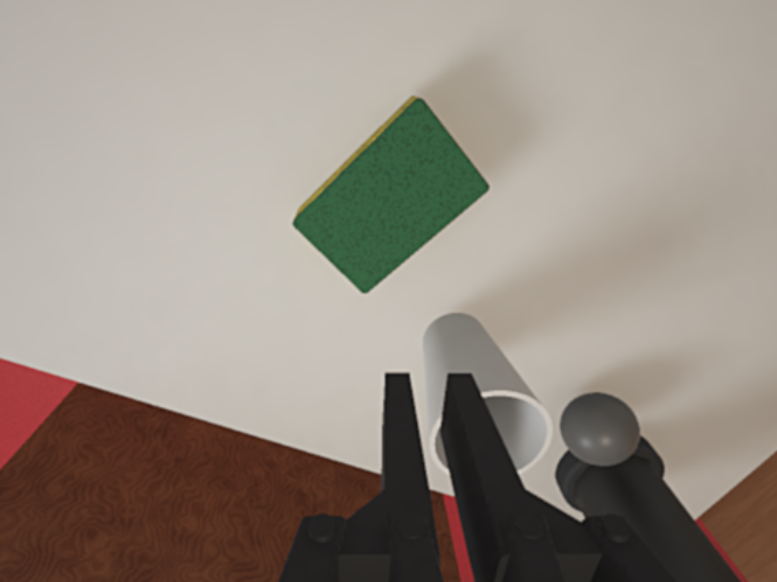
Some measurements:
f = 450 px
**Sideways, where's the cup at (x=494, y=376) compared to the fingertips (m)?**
I'd say 0.056 metres right.

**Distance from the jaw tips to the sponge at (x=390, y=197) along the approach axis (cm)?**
16.5 centimetres in the pointing direction.

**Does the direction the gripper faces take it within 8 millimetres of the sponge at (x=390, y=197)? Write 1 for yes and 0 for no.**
0

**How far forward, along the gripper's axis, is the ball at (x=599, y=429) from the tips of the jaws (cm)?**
I'd say 15.1 centimetres.

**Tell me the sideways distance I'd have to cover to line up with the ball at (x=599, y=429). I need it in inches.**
Maybe 6.2 inches right.

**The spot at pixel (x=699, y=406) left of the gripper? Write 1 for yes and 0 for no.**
0

